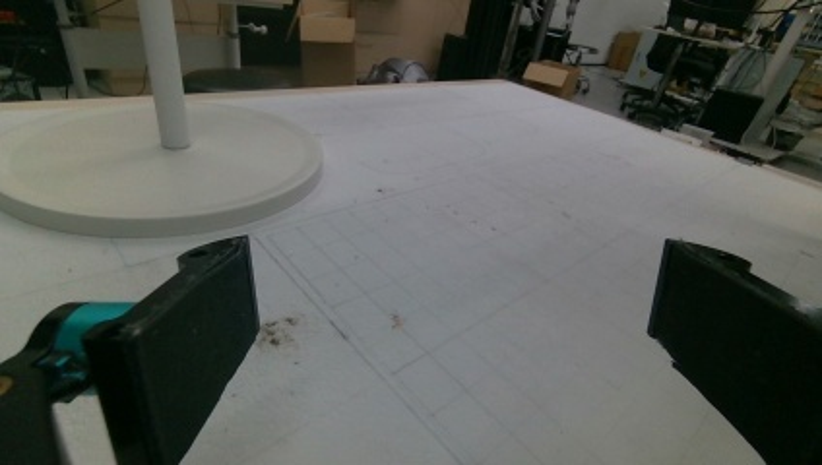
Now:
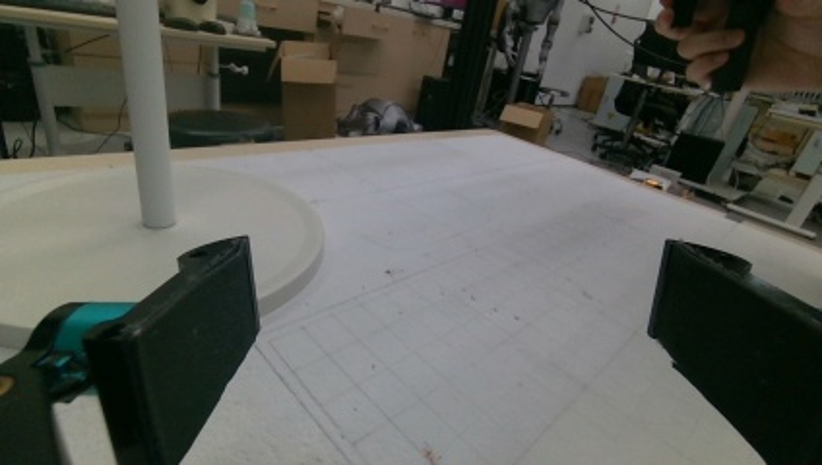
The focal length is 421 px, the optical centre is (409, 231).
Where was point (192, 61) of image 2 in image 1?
[213, 21]
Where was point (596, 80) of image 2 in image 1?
[629, 36]
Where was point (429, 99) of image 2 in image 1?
[450, 58]
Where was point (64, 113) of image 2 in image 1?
[95, 78]
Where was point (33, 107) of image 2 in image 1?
[65, 70]
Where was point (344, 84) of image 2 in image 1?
[363, 44]
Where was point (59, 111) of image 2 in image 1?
[89, 74]
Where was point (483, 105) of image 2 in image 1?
[507, 64]
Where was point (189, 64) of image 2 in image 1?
[209, 25]
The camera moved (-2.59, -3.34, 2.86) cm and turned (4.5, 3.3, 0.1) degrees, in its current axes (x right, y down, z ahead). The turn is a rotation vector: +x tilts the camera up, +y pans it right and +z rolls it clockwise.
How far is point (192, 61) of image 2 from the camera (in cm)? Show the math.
Same point in image 1: (213, 21)
Lens distortion: small
Corrected for the turn = (213, 21) rotated by (-4.5, -3.3, -0.1) degrees = (190, 56)
Disparity in y = 56 - 61 = -5 px, too small to triangulate
Estimated depth ≈ 184.8 cm
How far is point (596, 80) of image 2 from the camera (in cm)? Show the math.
Same point in image 1: (629, 36)
Lens distortion: small
Corrected for the turn = (629, 36) rotated by (-4.5, -3.3, -0.1) degrees = (592, 79)
Disparity in x = 592 - 596 = -4 px, too small to triangulate
Estimated depth ≈ 405.6 cm
